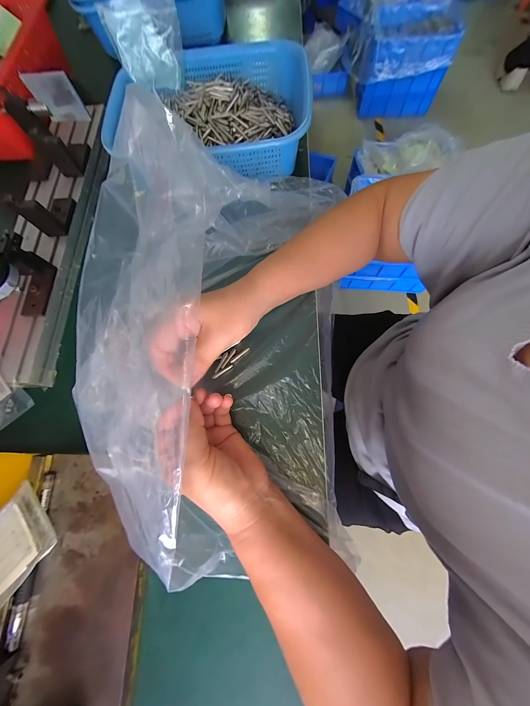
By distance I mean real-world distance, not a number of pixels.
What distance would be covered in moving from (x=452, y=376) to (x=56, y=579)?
428 mm

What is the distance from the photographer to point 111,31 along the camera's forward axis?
0.323 m

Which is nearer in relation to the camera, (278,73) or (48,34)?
(278,73)

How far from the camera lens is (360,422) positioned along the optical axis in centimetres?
40.5

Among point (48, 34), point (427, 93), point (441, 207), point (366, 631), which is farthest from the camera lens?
point (427, 93)

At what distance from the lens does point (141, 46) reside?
340 mm

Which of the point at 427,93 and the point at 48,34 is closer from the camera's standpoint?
the point at 48,34

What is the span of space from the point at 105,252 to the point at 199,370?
166 millimetres

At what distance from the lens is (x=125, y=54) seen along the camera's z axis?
338mm

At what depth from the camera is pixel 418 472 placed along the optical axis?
0.757ft

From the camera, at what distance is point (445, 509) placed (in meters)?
0.203

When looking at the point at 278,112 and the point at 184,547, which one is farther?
the point at 278,112

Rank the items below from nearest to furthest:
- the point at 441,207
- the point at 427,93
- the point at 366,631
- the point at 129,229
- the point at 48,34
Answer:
the point at 366,631, the point at 441,207, the point at 129,229, the point at 48,34, the point at 427,93

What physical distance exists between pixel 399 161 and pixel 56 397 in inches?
55.98

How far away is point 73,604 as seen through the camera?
0.233m

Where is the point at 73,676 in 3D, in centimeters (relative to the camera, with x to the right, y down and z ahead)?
(-17.5, 29.6, 21.8)

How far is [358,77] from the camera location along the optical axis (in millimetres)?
1385

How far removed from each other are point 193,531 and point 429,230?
37.7 cm

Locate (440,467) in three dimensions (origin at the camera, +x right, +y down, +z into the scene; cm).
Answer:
(15.0, 9.8, 20.4)

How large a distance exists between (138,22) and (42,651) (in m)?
0.738

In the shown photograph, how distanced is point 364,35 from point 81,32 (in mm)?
1553

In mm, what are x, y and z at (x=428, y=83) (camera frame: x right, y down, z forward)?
(862, -1419, 1254)

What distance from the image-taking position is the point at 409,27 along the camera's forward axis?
119.2 centimetres
